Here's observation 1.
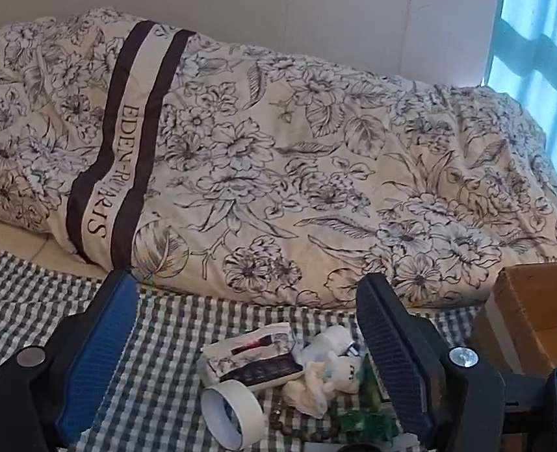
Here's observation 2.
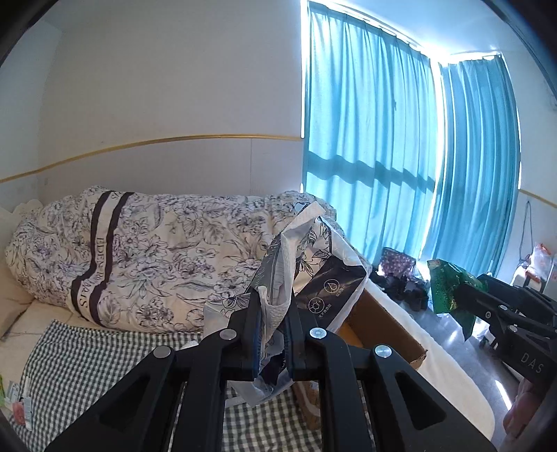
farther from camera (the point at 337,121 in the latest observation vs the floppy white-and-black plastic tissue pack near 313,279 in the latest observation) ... point at 337,121 in the latest observation
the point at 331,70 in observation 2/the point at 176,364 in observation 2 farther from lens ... point at 331,70 in observation 2
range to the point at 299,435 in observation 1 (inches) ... 17.0
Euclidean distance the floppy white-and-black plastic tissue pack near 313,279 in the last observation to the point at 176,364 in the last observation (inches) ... 3.7
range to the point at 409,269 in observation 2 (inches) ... 68.3
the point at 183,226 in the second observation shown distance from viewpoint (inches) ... 31.4
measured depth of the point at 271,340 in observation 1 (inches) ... 18.8
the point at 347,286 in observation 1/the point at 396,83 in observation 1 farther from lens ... point at 396,83 in observation 1
